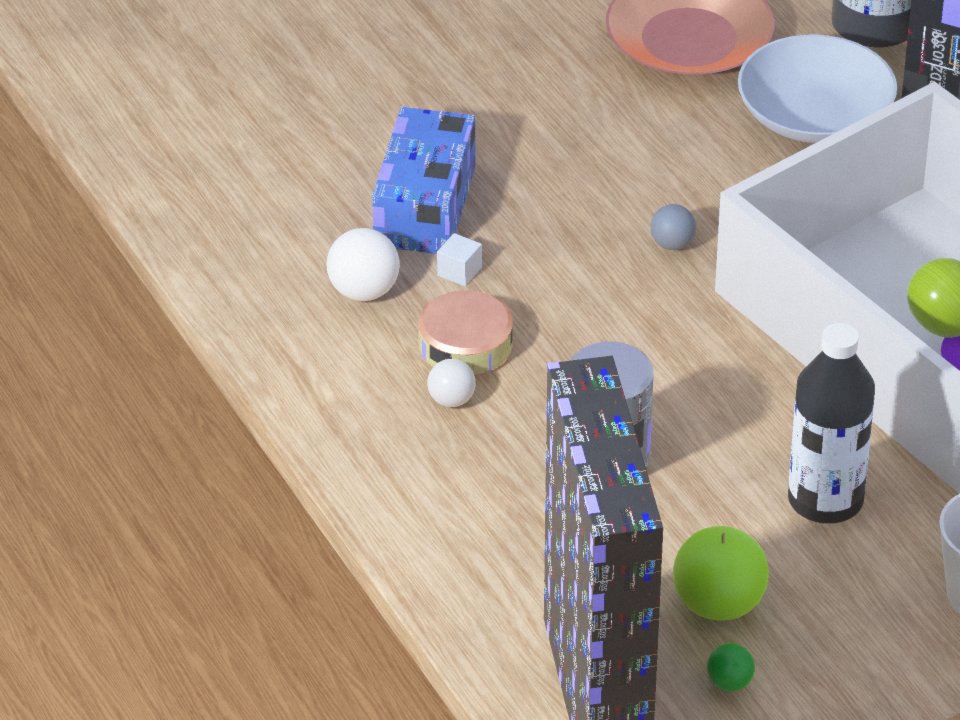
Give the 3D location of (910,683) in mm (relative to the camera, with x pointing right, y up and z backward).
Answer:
(355, -267, -2984)

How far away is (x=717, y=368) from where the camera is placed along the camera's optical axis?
3259 mm

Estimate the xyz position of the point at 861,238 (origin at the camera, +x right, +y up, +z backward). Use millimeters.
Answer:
(357, 114, -3383)

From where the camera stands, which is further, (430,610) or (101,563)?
(101,563)

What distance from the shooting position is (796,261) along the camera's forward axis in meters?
3.198

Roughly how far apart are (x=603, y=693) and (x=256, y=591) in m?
1.154

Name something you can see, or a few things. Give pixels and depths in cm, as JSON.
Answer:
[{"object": "block", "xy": [459, 259], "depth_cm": 332.2}, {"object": "box", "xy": [425, 178], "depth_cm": 335.4}]

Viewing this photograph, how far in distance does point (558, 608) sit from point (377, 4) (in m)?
0.920

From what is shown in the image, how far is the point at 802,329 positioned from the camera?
3.239 metres

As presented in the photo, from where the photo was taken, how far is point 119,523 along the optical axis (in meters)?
3.999

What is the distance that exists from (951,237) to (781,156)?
194 millimetres

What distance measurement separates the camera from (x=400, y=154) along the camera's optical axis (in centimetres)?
338.0

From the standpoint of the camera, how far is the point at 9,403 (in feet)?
13.579

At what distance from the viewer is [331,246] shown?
3.312 meters

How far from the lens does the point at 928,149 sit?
11.160 feet

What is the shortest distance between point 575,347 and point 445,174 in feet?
0.705

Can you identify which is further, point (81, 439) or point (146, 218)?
point (81, 439)
